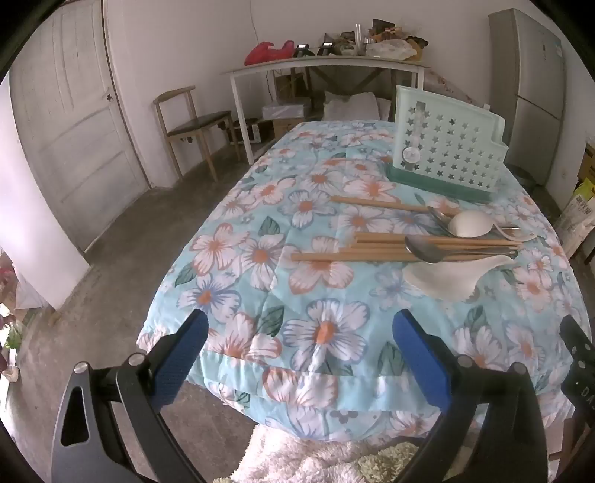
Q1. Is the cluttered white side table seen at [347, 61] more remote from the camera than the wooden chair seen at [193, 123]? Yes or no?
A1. no

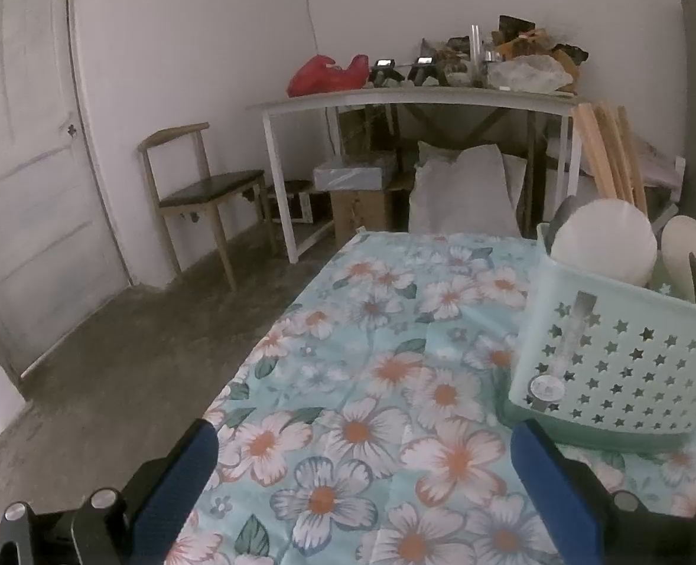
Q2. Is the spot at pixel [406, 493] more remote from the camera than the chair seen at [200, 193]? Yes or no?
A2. no

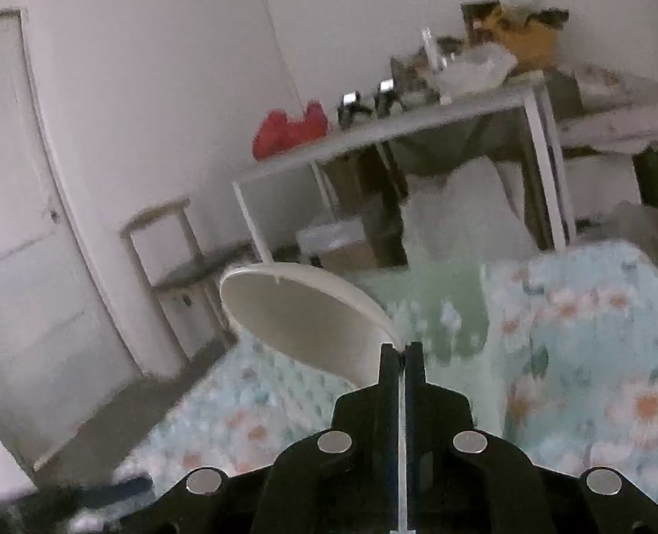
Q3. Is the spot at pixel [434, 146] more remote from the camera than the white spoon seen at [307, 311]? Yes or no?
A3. yes

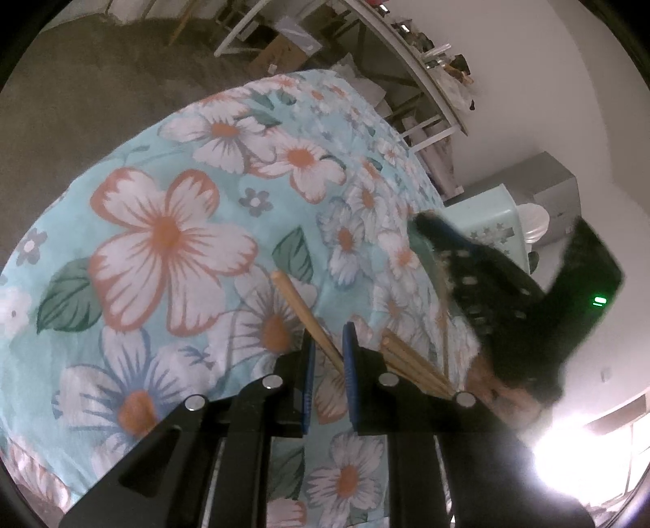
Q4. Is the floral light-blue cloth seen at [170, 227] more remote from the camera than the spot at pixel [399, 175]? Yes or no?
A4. no

